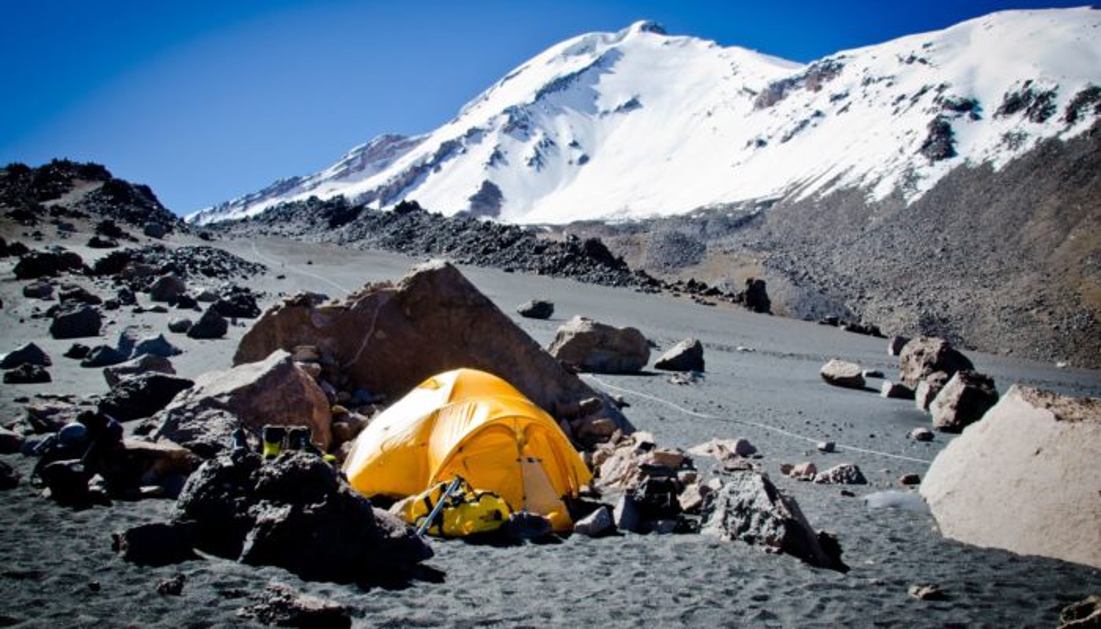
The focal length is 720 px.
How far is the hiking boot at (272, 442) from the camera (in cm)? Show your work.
Endpoints: (274, 425), (274, 458)
Actual size ≈ 26.8 cm
Size in pixels = 458 - 425 = 33 px
Depth = focal length * actual size / size in pixels = 720 * 26.8 / 33 = 584.7 cm
